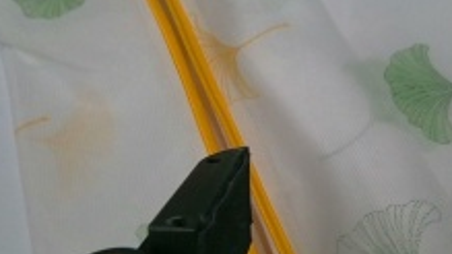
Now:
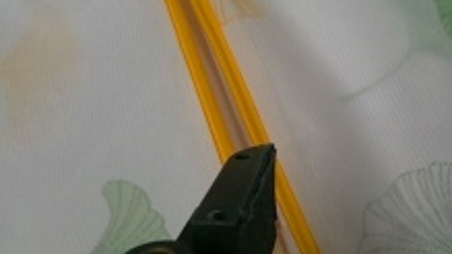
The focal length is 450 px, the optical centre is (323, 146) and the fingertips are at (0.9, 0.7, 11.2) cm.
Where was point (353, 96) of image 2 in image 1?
[328, 156]
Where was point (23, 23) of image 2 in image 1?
[73, 106]
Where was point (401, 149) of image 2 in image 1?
[365, 195]
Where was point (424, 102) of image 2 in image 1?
[381, 159]
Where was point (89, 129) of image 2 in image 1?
[125, 185]
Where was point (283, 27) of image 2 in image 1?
[274, 105]
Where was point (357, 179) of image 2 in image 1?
[331, 218]
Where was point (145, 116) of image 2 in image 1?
[168, 174]
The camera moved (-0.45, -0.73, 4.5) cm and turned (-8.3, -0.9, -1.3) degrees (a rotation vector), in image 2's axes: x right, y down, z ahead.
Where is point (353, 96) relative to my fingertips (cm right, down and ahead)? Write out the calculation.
In image 1: (328, 156)
Lens distortion: small
With the camera's turn undone = (328, 156) rotated by (8.3, 0.9, 1.3) degrees = (336, 91)
Parallax in x = 336 − 353 = -17 px
Pixels from centre = 336 − 323 = 13 px
Depth = (focal length × move right − pixels from centre × move ahead) / parallax = (450 × (-0.45) − 13 × 4.5) / (-17) = (-202.5 − 58.5) / (-17) = -261 / (-17) = 15.4 cm
Right of the camera = (x − centre x) × depth / focal length = (353 − 323) × 15.4 / 450 = 1.0 cm
Down from the camera = (y − centre y) × depth / focal length = (96 − 146) × 15.4 / 450 = -1.7 cm
Offset = (right, down, depth) − fingertips = (1.0, -1.7, 15.4) − (0.9, 0.7, 11.2) = (0.1, -2.4, 4.2) cm
Between the fingers? no
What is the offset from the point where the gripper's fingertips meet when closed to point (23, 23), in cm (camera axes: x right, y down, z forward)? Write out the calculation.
In image 1: (73, 106)
Lens distortion: small
With the camera's turn undone = (73, 106) rotated by (8.3, 0.9, 1.3) degrees = (78, 34)
Parallax in x = 78 − 23 = 55 px
Pixels from centre = 78 − 323 = -245 px
Depth = (focal length × move right − pixels from centre × move ahead) / parallax = (450 × (-0.45) − (-245) × 4.5) / 55 = (-202.5 − (-1102.5)) / 55 = 900 / 55 = 16.4 cm
Right of the camera = (x − centre x) × depth / focal length = (23 − 323) × 16.4 / 450 = -10.9 cm
Down from the camera = (y − centre y) × depth / focal length = (23 − 146) × 16.4 / 450 = -4.5 cm
Offset = (right, down, depth) − fingertips = (-10.9, -4.5, 16.4) − (0.9, 0.7, 11.2) = (-11.8, -5.2, 5.2) cm
Between the fingers? no
